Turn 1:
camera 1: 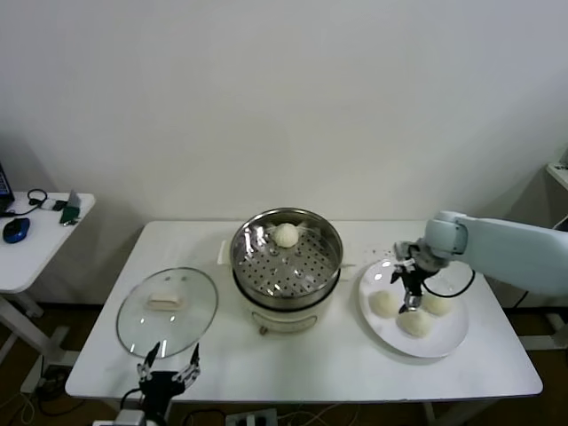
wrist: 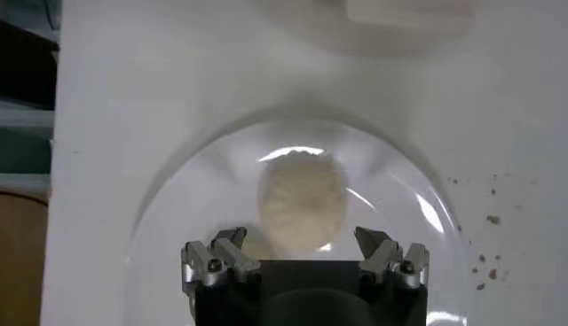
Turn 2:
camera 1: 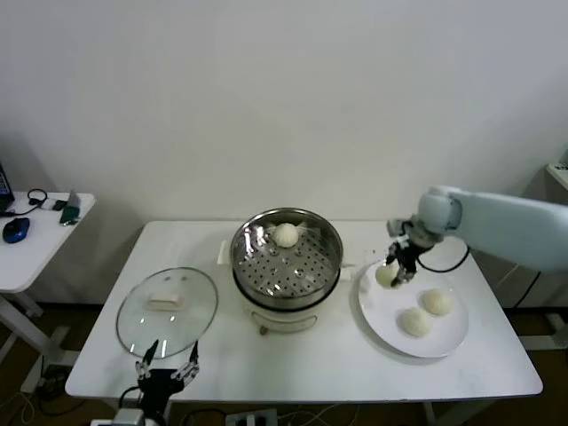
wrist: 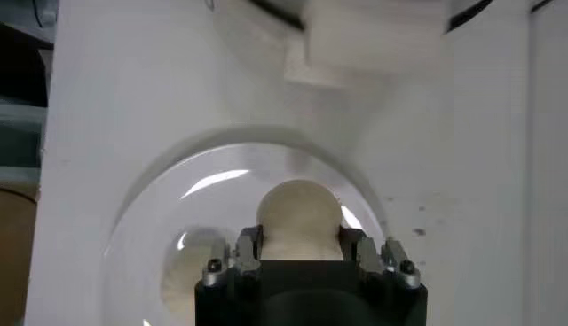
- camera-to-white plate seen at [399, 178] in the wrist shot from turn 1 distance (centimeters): 27.8
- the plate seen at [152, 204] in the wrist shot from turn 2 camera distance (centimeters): 30.9
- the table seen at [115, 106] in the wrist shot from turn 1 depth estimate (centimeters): 28.2
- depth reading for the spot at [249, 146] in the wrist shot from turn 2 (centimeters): 31.4
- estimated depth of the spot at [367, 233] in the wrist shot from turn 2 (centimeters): 33.8
